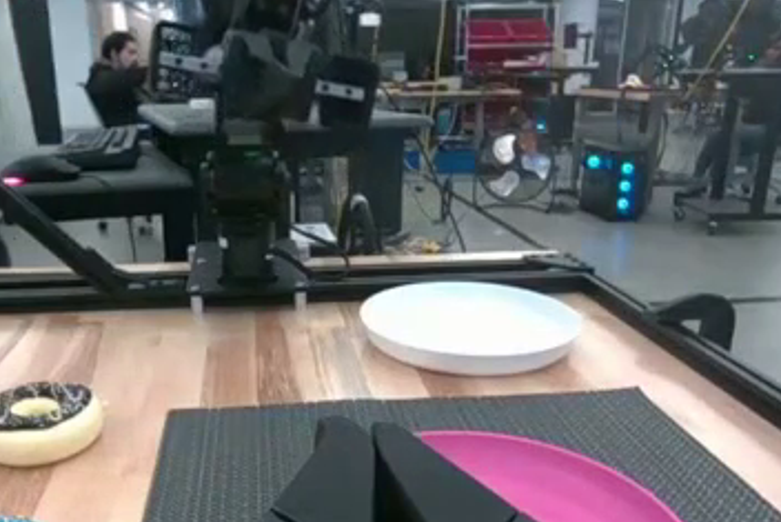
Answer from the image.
### On which side should I place a label so it sits over the pink plate at (x=580, y=498), left or right?
Right.

### If you stood opposite the camera facing the lens, which side is the pink plate at (x=580, y=498) on, right or left?
Left.

